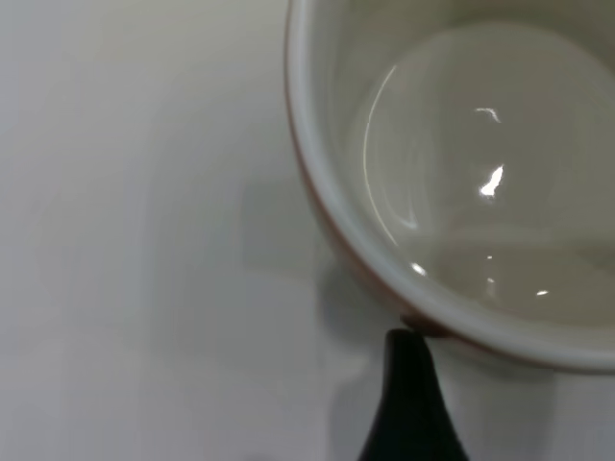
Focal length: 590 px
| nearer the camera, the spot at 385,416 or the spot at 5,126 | The spot at 385,416 |
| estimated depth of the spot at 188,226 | 0.200 metres |
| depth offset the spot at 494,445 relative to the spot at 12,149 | -0.038 metres |
